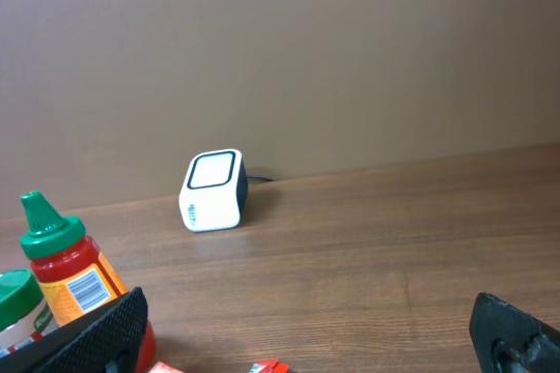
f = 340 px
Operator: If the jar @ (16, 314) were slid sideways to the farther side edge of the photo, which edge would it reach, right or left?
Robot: right
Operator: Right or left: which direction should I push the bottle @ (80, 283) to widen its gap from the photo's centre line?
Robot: left
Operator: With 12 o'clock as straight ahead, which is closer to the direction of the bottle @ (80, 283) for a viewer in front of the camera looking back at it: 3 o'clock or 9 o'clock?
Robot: 3 o'clock
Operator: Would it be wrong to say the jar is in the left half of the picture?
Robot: no
